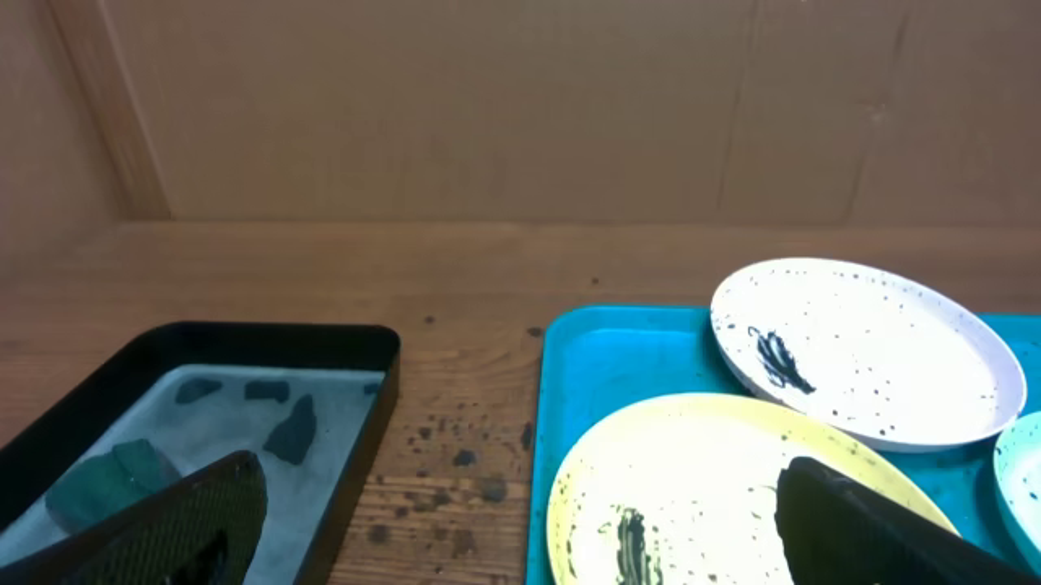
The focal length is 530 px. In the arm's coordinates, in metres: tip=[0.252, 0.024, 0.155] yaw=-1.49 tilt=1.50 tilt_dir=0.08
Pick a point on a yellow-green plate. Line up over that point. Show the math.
Yellow-green plate: at (716, 489)
Spot straight below the gripper: below the picture
Gap right in the picture ≈ 0.103 m
Gap up in the picture ≈ 0.125 m
Picture right, in the arm's axes = (cos(yaw), sin(yaw)) = (cos(-1.49), sin(-1.49)) = (0.081, -0.997)
Picture up, in the arm's axes = (-sin(yaw), cos(yaw)) = (0.997, 0.081)
Move = gap right * picture right + gap up * picture up = 0.103 * (0.081, -0.997) + 0.125 * (0.997, 0.081) = (0.133, -0.093) m
New position = tip + move = (0.252, 0.024) + (0.133, -0.093) = (0.385, -0.069) m
Distance to move = sqrt(0.133^2 + (-0.093)^2) = 0.162 m
Lined up to begin with (within 0.02 m)? 0.162 >= 0.02, so no
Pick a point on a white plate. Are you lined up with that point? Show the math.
White plate: at (879, 348)
Spot straight below the gripper: below the picture
Gap right in the picture ≈ 0.251 m
Gap up in the picture ≈ 0.234 m
Picture right, in the arm's axes = (cos(yaw), sin(yaw)) = (cos(-1.49), sin(-1.49)) = (0.081, -0.997)
Picture up, in the arm's axes = (-sin(yaw), cos(yaw)) = (0.997, 0.081)
Move = gap right * picture right + gap up * picture up = 0.251 * (0.081, -0.997) + 0.234 * (0.997, 0.081) = (0.254, -0.231) m
New position = tip + move = (0.252, 0.024) + (0.254, -0.231) = (0.506, -0.207) m
Distance to move = sqrt(0.254^2 + (-0.231)^2) = 0.343 m
Lined up (within 0.02 m)? 0.343 >= 0.02, so no
